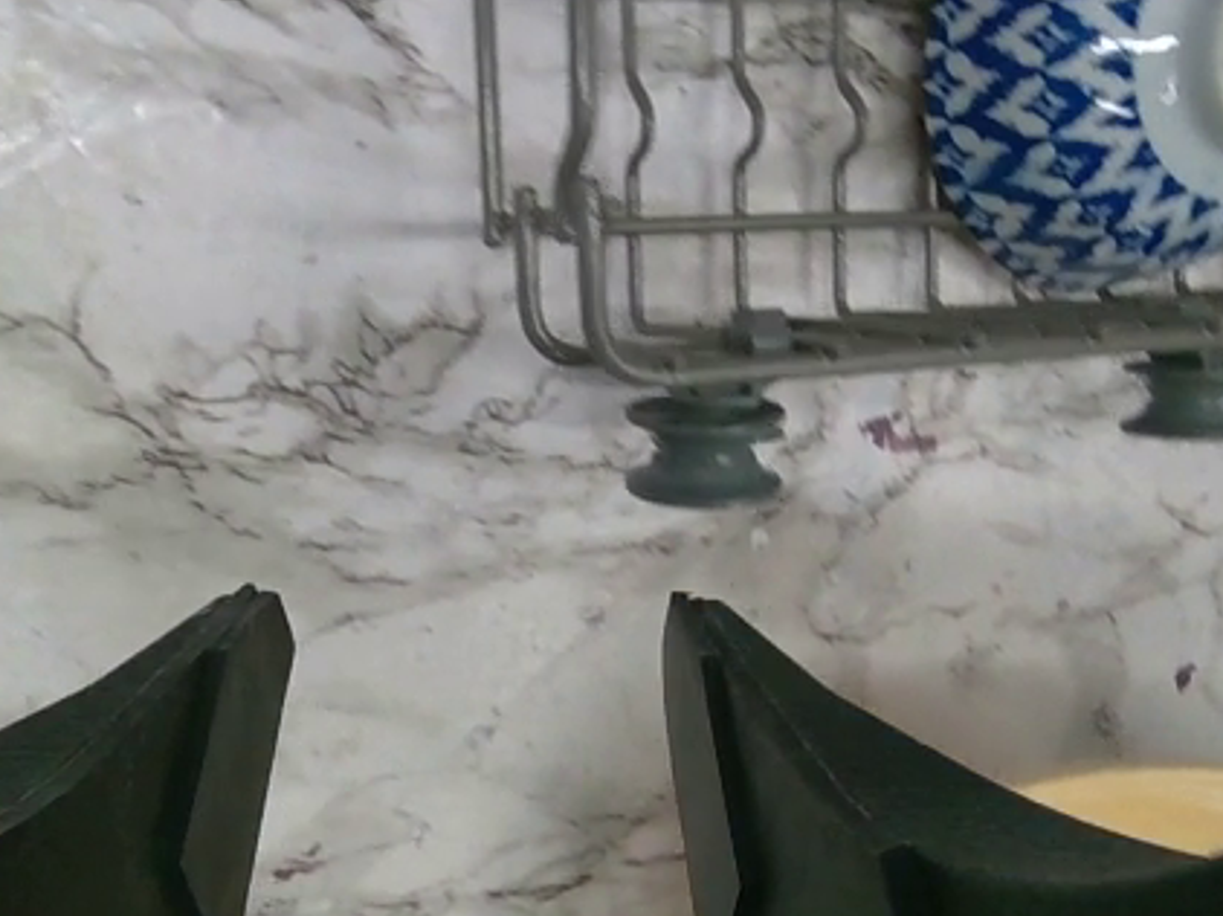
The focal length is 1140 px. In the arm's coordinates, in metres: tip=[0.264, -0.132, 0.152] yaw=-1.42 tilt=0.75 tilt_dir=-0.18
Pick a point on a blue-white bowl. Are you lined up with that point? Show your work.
Blue-white bowl: at (1154, 18)
Where the gripper would land if lowered vertically: (331, 464)
Gap right in the picture: about 0.181 m
Gap up in the picture: about 0.103 m
Picture right, in the arm's axes = (cos(yaw), sin(yaw)) = (cos(-1.42), sin(-1.42)) = (0.150, -0.989)
Picture up, in the arm's axes = (-sin(yaw), cos(yaw)) = (0.989, 0.150)
Move = gap right * picture right + gap up * picture up = 0.181 * (0.150, -0.989) + 0.103 * (0.989, 0.150) = (0.129, -0.164) m
Target = tip + move = (0.264, -0.132) + (0.129, -0.164) = (0.393, -0.296) m
Distance to move = sqrt(0.129^2 + (-0.164)^2) = 0.209 m
Lined up (within 0.02 m)? 0.209 >= 0.02, so no
